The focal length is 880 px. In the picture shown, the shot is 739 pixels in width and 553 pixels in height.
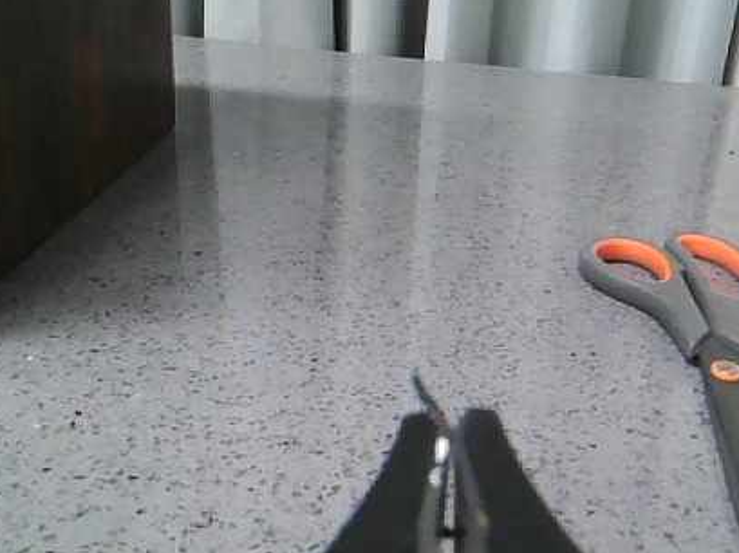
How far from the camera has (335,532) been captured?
0.773ft

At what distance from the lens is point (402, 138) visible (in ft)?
1.77

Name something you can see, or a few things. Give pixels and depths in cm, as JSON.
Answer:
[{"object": "scissors", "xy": [707, 337], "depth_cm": 31.6}]

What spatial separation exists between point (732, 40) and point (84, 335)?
0.61m

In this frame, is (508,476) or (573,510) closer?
(508,476)

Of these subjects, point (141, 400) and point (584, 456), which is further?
point (141, 400)

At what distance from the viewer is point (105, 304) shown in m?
0.34

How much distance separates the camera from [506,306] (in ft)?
1.15

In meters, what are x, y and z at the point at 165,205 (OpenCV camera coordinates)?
(-0.095, -0.034, 0.426)

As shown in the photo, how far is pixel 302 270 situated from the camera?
0.37 meters

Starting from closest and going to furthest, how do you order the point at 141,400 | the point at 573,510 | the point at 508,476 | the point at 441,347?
the point at 508,476
the point at 573,510
the point at 141,400
the point at 441,347

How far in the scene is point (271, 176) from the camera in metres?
0.47

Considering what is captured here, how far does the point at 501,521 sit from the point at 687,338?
25.1cm

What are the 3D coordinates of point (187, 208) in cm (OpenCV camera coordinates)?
(-8.5, -3.2, 42.3)

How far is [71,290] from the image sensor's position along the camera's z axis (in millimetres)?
347

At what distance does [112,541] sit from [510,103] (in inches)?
18.46

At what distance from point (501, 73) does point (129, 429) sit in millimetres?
513

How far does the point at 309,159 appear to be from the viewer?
19.42 inches
